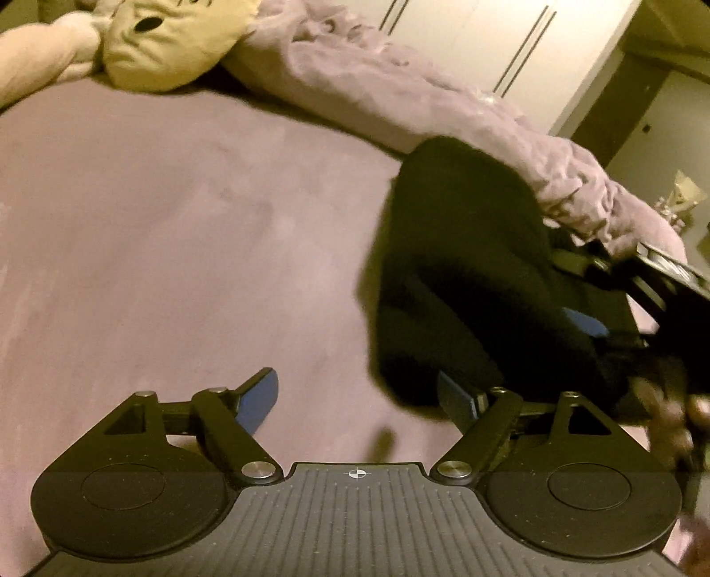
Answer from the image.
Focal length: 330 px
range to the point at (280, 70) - 37.4 centimetres
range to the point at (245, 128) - 35.0 centimetres
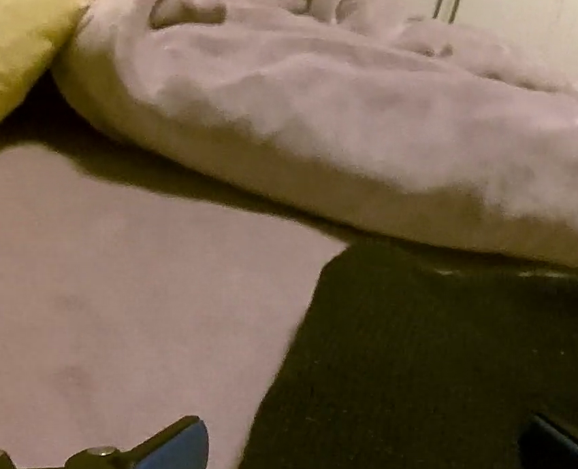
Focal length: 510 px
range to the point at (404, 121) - 32.7 centimetres
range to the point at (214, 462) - 16.4 centimetres
